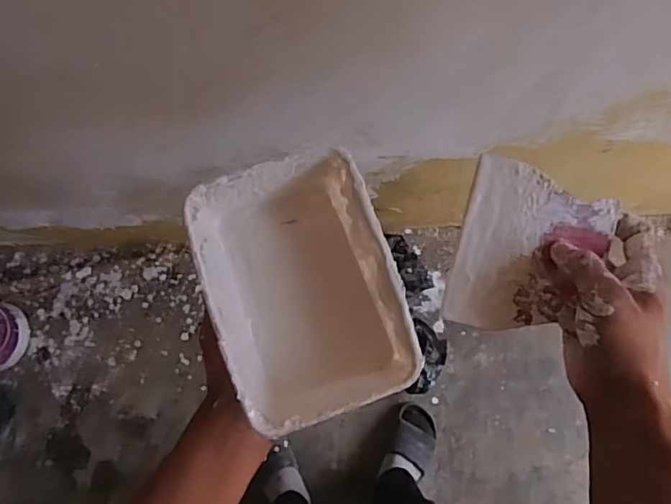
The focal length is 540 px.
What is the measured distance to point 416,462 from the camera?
1184 millimetres

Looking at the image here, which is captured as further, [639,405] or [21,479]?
[21,479]

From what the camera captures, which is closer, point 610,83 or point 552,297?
point 552,297

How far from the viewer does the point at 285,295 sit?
0.41 meters

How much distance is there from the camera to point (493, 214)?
0.39 metres

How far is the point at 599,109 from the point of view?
0.69m

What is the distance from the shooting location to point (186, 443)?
38.0 centimetres

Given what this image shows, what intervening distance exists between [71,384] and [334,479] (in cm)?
67.7

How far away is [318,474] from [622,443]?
39.43 inches

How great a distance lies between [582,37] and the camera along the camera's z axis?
62.7 centimetres

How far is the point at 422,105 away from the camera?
0.74 metres

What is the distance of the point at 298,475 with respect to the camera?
1.19 m

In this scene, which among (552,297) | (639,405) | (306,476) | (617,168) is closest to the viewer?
(639,405)

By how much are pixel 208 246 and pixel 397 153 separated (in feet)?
1.60

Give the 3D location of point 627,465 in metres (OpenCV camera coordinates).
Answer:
(0.190, 0.139, 0.349)

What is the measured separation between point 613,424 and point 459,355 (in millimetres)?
936

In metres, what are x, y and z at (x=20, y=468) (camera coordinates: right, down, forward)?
(-0.747, 0.513, 1.272)

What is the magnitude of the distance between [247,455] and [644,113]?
0.63 meters

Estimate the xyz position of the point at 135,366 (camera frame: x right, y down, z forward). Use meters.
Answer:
(-0.492, 0.281, 1.319)

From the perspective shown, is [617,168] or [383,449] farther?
[383,449]

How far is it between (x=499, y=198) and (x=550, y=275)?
0.220 feet

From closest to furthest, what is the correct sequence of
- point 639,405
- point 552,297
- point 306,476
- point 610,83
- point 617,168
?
point 639,405 < point 552,297 < point 610,83 < point 617,168 < point 306,476

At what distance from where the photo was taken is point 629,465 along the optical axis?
0.35 meters
